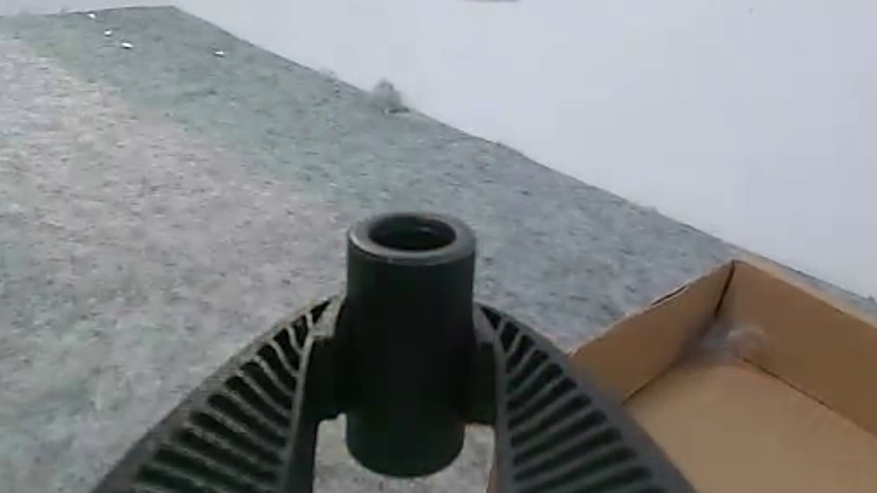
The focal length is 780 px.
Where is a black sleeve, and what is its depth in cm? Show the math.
Position in the image: (407, 337)
Endpoints: (403, 212), (408, 476)
Size in pixels = sqrt((408 - 403)^2 + (476 - 212)^2) = 264 px
Physical size: about 4.0 cm
Distance from the camera = focal length * physical size / size in pixels = 780 * 4.0 / 264 = 11.8 cm
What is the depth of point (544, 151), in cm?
52.2
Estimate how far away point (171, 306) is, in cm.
30.7
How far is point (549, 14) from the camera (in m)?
0.496
